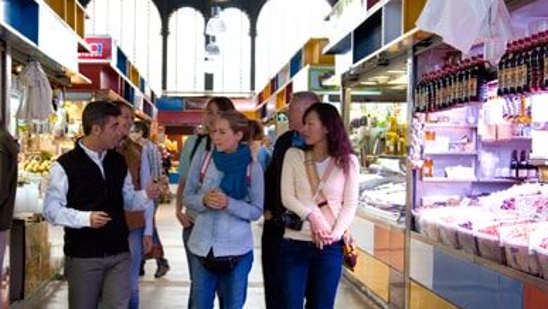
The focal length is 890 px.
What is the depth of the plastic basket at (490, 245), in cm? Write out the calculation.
Opposite edges: (476, 232), (504, 262)
True size ≈ 22.3 cm
Size in pixels = √((504 - 476)² + (262 - 232)²) = 41 px
Distance from the camera = focal length · true size / size in pixels = 890 · 22.3 / 41 = 484.1 cm
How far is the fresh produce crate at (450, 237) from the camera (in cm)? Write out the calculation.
Opposite edges: (448, 223), (451, 247)
True size ≈ 15.3 cm
Size in pixels = √((451 - 448)² + (247 - 223)²) = 24 px
Distance from the camera = focal length · true size / size in pixels = 890 · 15.3 / 24 = 567.4 cm
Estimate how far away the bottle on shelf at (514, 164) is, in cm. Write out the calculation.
Opposite edges: (514, 149), (514, 178)
True size ≈ 24.2 cm
Size in pixels = 178 - 149 = 29 px
Distance from the camera = focal length · true size / size in pixels = 890 · 24.2 / 29 = 742.7 cm
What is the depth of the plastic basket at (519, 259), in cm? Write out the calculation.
Opposite edges: (506, 258), (536, 258)
True size ≈ 15.3 cm
Size in pixels = 536 - 506 = 30 px
Distance from the camera = focal length · true size / size in pixels = 890 · 15.3 / 30 = 453.9 cm
